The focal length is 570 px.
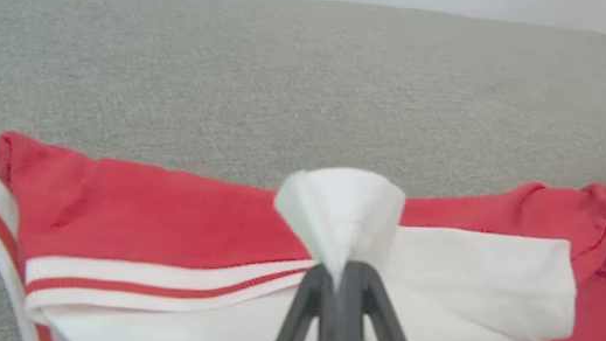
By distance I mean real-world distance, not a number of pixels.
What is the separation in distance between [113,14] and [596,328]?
30.5 cm

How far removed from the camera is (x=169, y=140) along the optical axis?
25.4 centimetres

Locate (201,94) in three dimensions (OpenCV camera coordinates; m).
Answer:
(-0.048, -0.036, 0.290)

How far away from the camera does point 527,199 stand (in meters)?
0.28

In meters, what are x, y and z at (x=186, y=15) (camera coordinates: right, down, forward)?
(-0.070, -0.093, 0.373)

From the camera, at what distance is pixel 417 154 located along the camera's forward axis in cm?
29.9

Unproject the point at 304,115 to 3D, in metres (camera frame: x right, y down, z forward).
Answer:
(0.002, -0.027, 0.299)

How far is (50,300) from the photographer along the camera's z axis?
0.15 metres

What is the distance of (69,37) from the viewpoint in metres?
0.31

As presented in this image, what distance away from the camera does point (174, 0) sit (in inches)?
15.41

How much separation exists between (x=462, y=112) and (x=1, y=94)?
0.25m

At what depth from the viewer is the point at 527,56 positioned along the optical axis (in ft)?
1.59

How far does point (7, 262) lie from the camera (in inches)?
7.09

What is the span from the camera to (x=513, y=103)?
38.6 centimetres
